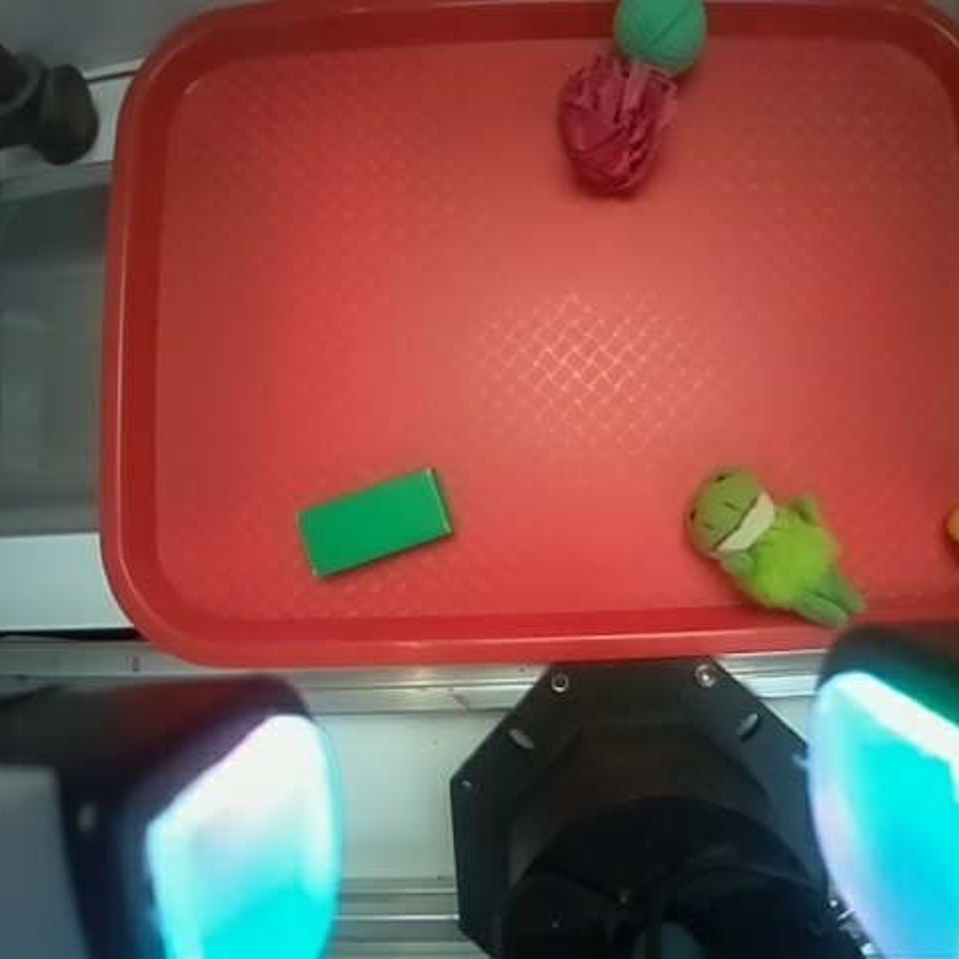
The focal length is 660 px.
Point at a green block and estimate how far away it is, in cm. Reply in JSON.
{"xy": [376, 518], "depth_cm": 27.7}
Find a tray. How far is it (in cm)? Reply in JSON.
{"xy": [214, 240], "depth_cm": 29.0}
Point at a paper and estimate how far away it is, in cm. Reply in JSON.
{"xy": [614, 118], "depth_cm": 26.7}
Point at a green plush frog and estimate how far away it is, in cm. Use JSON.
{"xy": [768, 544], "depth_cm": 26.8}
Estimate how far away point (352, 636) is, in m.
0.27
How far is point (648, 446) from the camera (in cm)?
29.2
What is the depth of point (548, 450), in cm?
29.0
